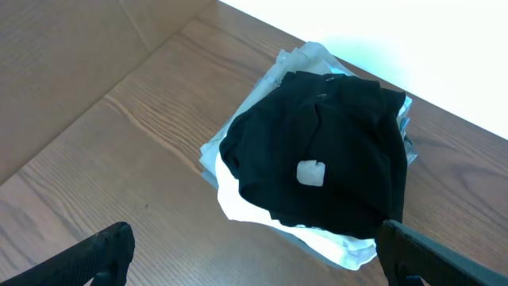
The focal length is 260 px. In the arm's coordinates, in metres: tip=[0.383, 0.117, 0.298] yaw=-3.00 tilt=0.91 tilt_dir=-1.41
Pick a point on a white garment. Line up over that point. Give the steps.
White garment: pixel (325, 237)
Going straight down, the gripper lands at: (257, 261)
Gap right in the image ≈ 0.079 m
Gap up in the image ≈ 0.022 m
Image right, in the arm's axes = (cos(yaw), sin(yaw)) = (cos(-3.00), sin(-3.00)) = (-0.990, -0.141)
Image up, in the arm's axes = (-sin(yaw), cos(yaw)) = (0.141, -0.990)
Move = gap right × image right + gap up × image up = 0.079 × (-0.990, -0.141) + 0.022 × (0.141, -0.990) = (-0.075, -0.033) m
New position = tip + move = (0.383, 0.117) + (-0.075, -0.033) = (0.308, 0.084) m
Length of the move = √((-0.075)² + (-0.033)²) = 0.082 m
Lined up before moving (within 0.02 m)? 0.082 ≥ 0.02, so no
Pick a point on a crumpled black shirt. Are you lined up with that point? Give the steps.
Crumpled black shirt: pixel (341, 126)
Going straight down, the gripper lands at: (257, 261)
Gap right in the image ≈ 0.092 m
Gap up in the image ≈ 0.130 m
Image right, in the arm's axes = (cos(yaw), sin(yaw)) = (cos(-3.00), sin(-3.00)) = (-0.990, -0.141)
Image up, in the arm's axes = (-sin(yaw), cos(yaw)) = (0.141, -0.990)
Move = gap right × image right + gap up × image up = 0.092 × (-0.990, -0.141) + 0.130 × (0.141, -0.990) = (-0.073, -0.142) m
New position = tip + move = (0.383, 0.117) + (-0.073, -0.142) = (0.310, -0.025) m
Length of the move = √((-0.073)² + (-0.142)²) = 0.160 m
Lined up (within 0.02 m)? 0.160 ≥ 0.02, so no
